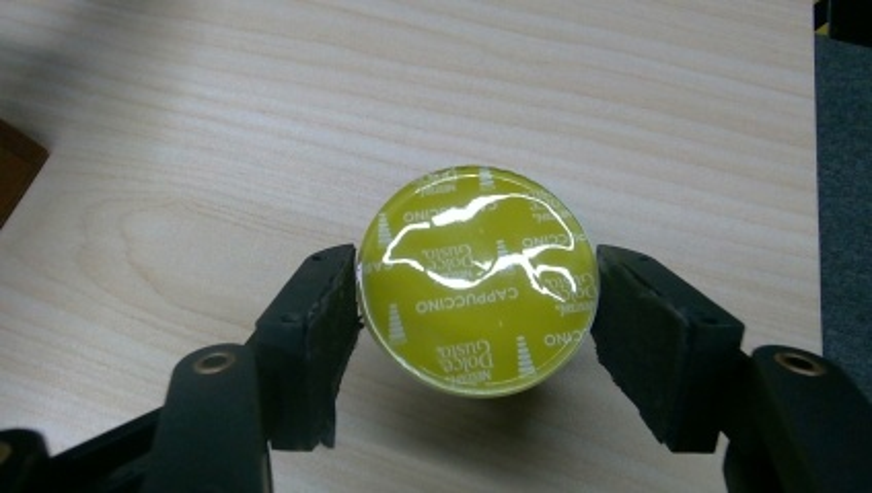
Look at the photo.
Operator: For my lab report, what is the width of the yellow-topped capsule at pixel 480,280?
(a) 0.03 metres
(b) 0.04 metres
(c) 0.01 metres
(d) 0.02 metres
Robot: b
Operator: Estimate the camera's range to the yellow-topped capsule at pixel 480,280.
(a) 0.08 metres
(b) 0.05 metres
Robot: a
